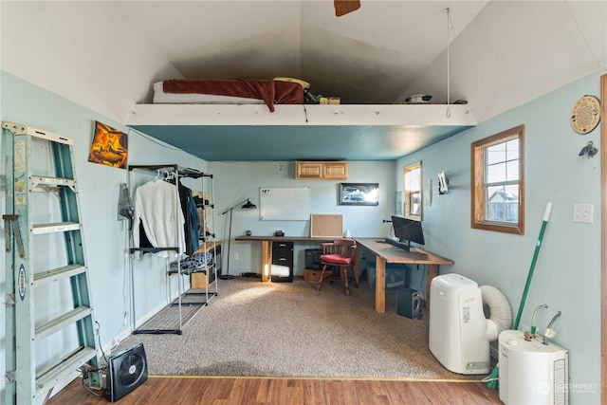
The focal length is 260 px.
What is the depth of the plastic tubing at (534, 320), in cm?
179.1
